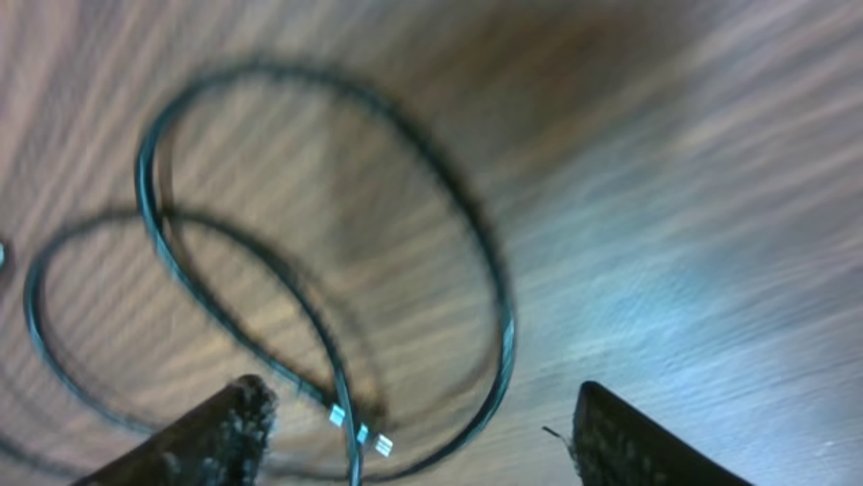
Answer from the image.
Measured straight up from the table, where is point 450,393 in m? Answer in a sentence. Point 450,393 is 0.00 m above the table.
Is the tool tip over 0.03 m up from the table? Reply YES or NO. YES
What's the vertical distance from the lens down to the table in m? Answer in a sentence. The lens's height over the table is 0.12 m.
